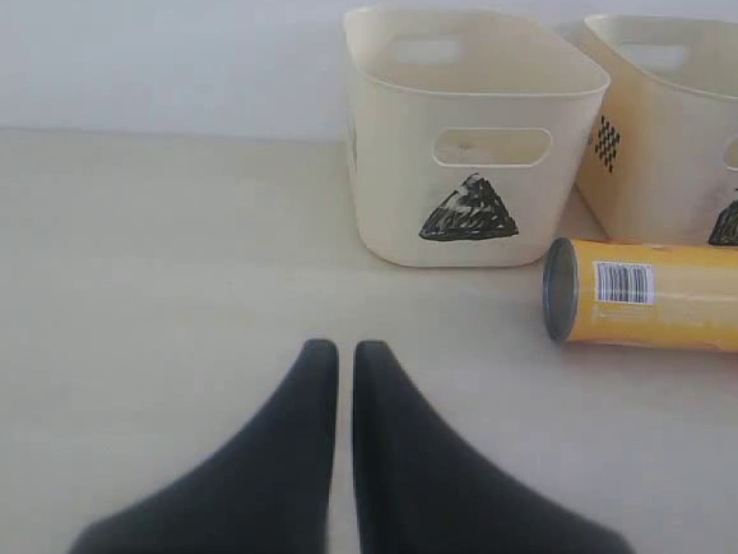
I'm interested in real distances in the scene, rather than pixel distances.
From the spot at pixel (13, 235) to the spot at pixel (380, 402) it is 50.2 cm.
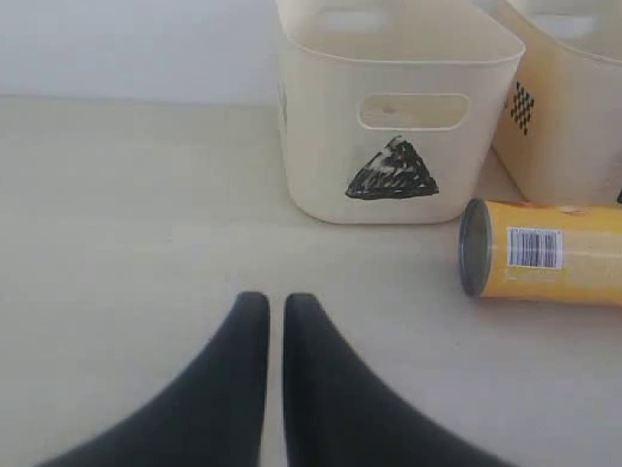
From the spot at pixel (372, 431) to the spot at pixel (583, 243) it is 34.8 cm.
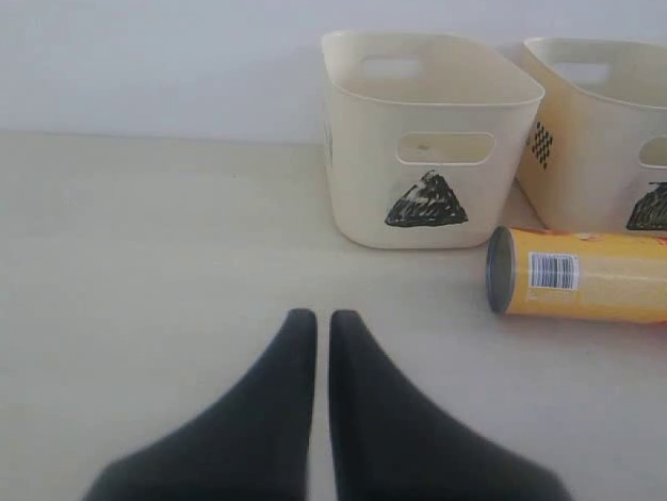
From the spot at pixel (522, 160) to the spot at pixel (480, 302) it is 25.7 cm.
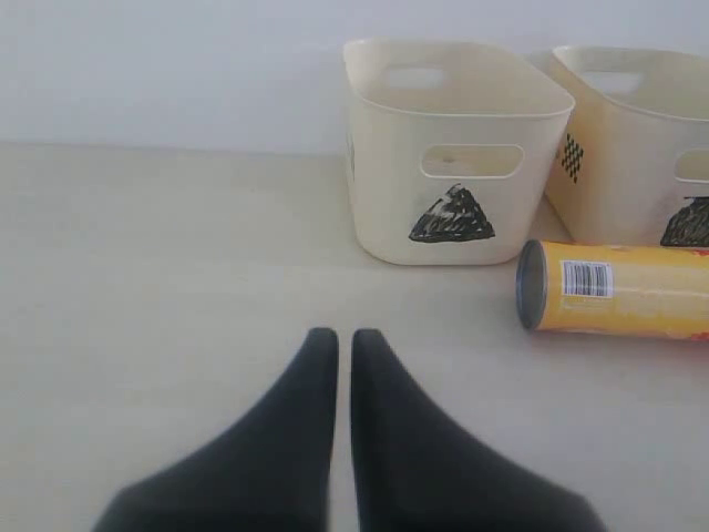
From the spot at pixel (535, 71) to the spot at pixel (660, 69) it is 21.6 cm.
